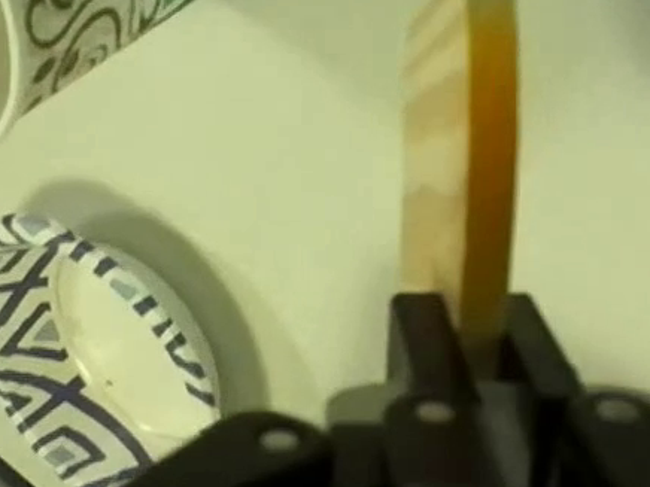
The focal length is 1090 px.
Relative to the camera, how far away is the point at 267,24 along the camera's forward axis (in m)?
0.36

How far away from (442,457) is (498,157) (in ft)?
0.15

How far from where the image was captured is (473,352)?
0.16 metres

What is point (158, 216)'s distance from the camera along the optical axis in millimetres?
436

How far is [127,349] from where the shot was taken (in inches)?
19.09

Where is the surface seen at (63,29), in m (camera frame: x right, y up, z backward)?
(-0.065, 0.053, -0.270)

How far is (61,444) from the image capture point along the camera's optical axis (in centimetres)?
50.4

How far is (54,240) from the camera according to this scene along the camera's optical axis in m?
0.42

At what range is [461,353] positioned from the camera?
0.15m

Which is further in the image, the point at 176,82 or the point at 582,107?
the point at 176,82

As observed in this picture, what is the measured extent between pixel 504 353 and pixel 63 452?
383 mm

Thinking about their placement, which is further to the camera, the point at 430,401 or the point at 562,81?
the point at 562,81

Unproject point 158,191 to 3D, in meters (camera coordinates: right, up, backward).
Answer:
(-0.066, 0.021, -0.430)

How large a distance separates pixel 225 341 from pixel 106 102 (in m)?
0.11

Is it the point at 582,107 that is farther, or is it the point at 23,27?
the point at 582,107

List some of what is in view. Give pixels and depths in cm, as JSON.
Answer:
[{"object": "wooden block", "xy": [459, 139], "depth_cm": 15.4}]

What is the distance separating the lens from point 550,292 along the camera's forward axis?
1.109ft

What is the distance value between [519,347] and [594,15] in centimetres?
16.1
